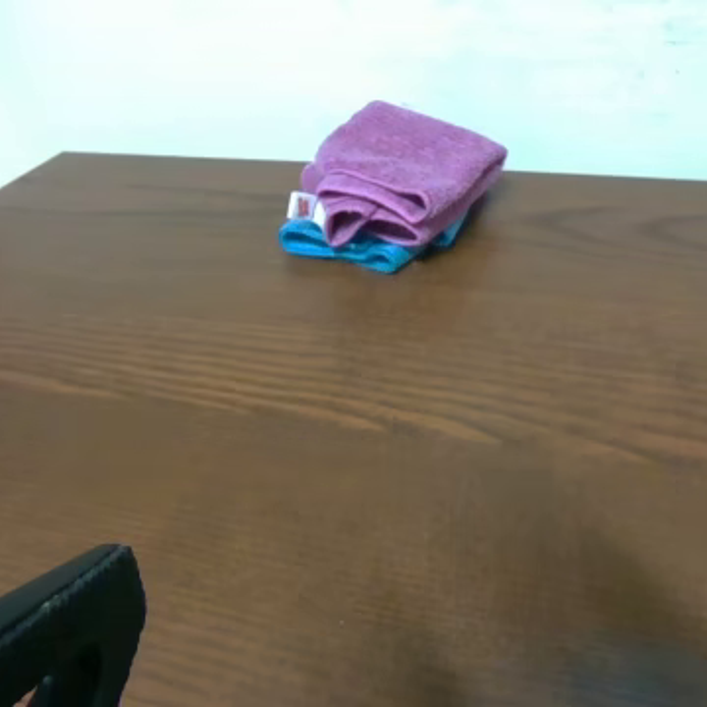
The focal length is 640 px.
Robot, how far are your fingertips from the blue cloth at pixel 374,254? Distance from the claw tips to the blue cloth at pixel 374,254 is estimated at 384 mm.
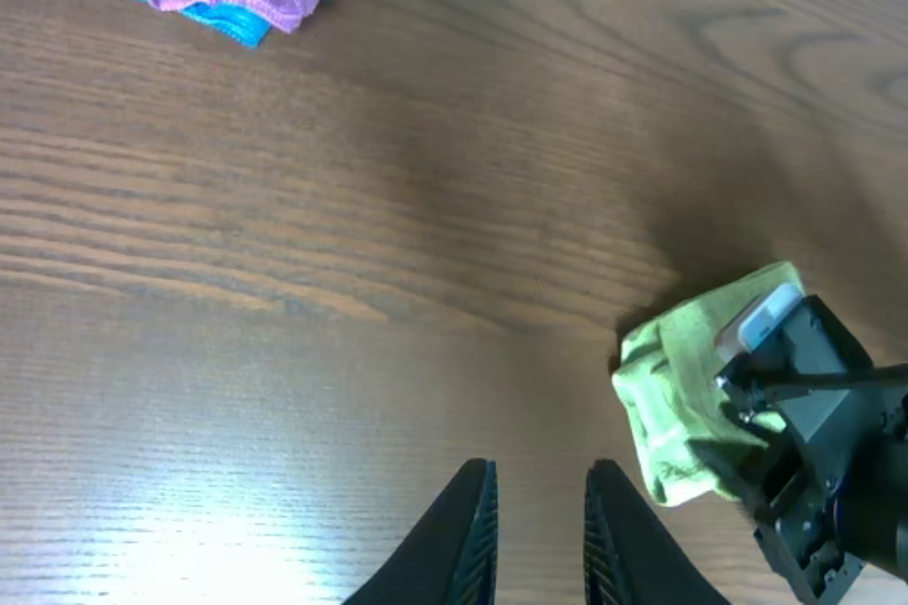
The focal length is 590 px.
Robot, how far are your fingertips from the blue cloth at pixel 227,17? Distance from the claw tips to the blue cloth at pixel 227,17 is estimated at 345 mm.
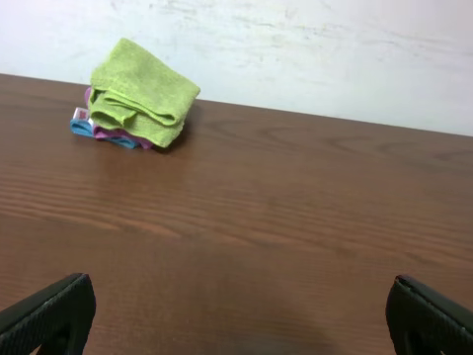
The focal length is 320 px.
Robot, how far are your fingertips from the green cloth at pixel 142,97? Distance from the claw tips to the green cloth at pixel 142,97 is estimated at 364 mm.
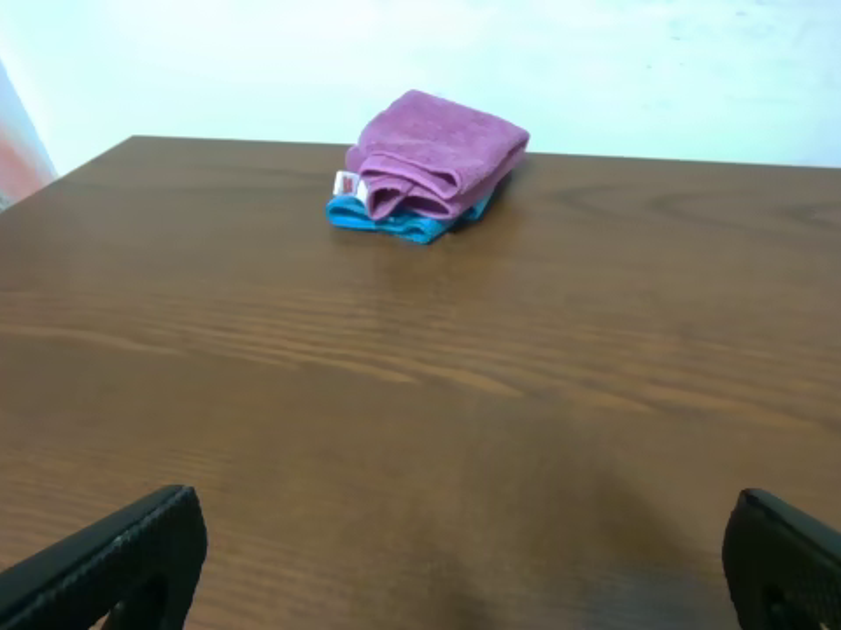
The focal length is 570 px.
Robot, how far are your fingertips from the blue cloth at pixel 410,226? Distance from the claw tips to the blue cloth at pixel 410,226 is estimated at 385 mm.
